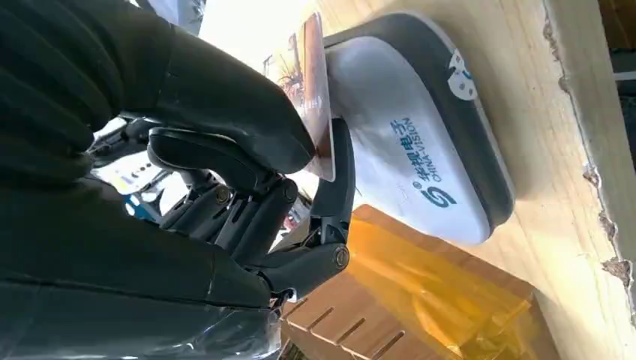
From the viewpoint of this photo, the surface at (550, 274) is 10.9 cm away.
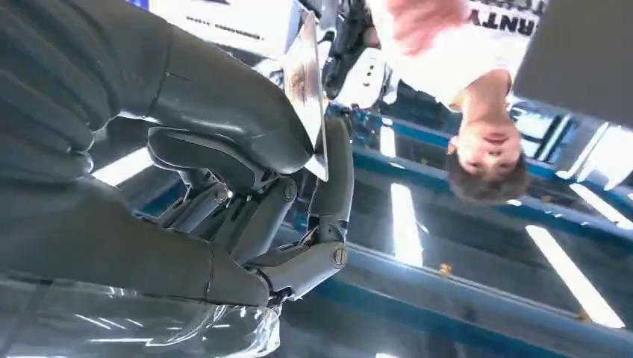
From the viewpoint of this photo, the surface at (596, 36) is 20.6 cm away.
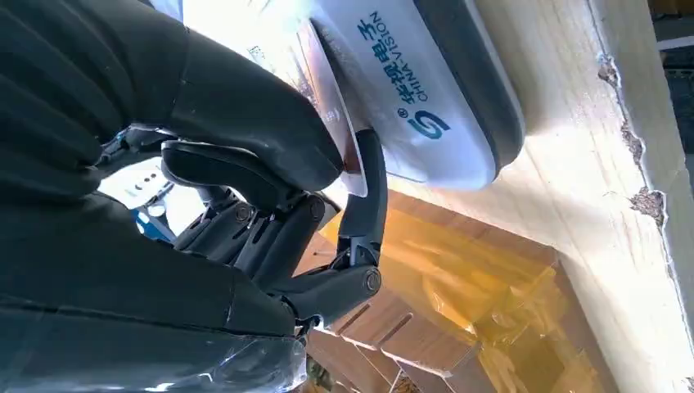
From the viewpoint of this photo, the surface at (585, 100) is 6.9 cm away.
